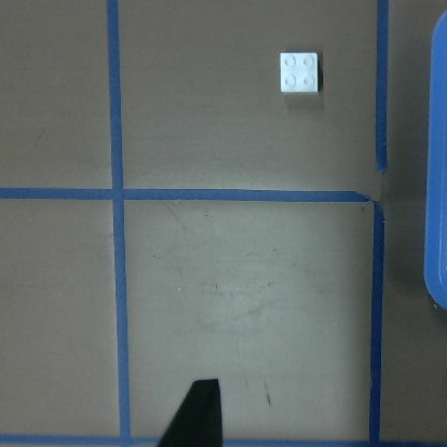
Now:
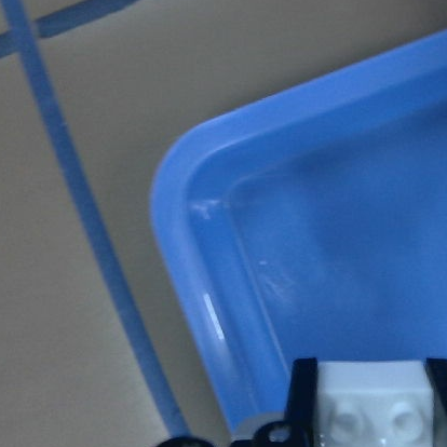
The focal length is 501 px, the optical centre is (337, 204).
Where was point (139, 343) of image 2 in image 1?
[377, 102]
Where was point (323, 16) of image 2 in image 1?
out of view
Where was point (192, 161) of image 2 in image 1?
out of view
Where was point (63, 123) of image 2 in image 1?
out of view
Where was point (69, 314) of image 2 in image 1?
[348, 73]
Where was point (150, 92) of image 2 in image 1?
out of view
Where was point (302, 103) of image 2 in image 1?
out of view
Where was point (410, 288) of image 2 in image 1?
out of view
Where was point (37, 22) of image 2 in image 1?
out of view
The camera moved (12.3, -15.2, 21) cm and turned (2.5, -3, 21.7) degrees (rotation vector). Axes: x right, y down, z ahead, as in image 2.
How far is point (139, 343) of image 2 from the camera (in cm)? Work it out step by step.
Same point in image 1: (377, 102)
Lens distortion: small
Corrected for the turn = (377, 102) rotated by (-2.5, 3, -21.7) degrees = (366, 111)
Disparity in y = 111 - 343 = -232 px
Pixels from centre = 111 - 204 = -93 px
Depth = (focal length × move down - pixels from centre × move ahead) / disparity = (501 × (-15.2) - (-93) × 21) / (-232) = (-7615.2 - (-1953)) / (-232) = -5662.2 / (-232) = 24.4 cm
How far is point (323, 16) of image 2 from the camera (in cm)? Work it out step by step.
Same point in image 1: out of view, so can't triangulate
Depth ≈ 23.2 cm
